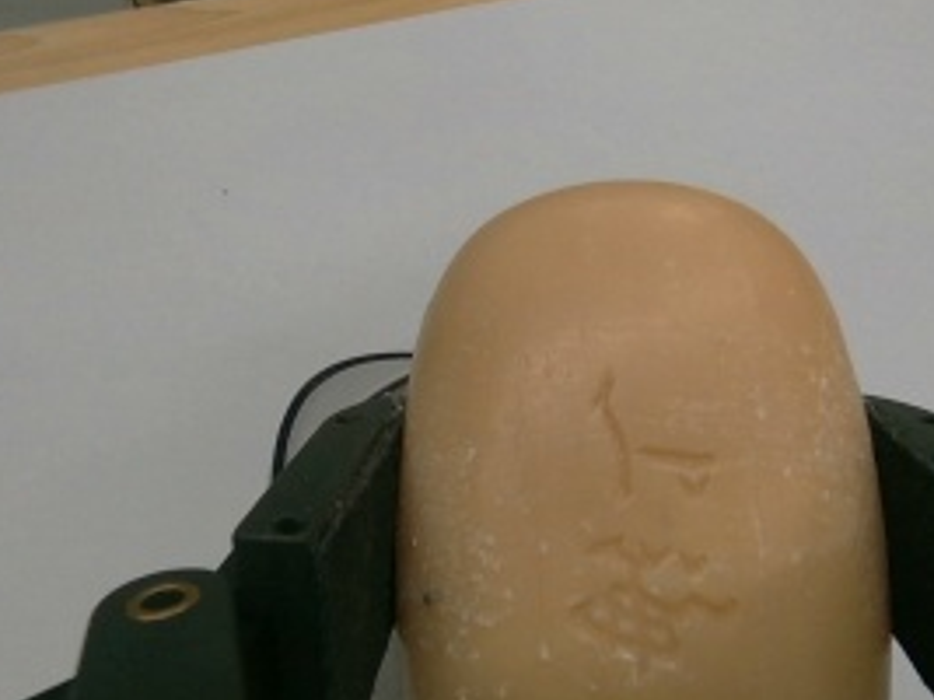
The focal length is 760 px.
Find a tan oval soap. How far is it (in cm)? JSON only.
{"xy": [645, 607], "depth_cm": 7.1}
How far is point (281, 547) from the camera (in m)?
0.066
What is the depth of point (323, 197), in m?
0.259
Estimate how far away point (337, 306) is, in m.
0.236
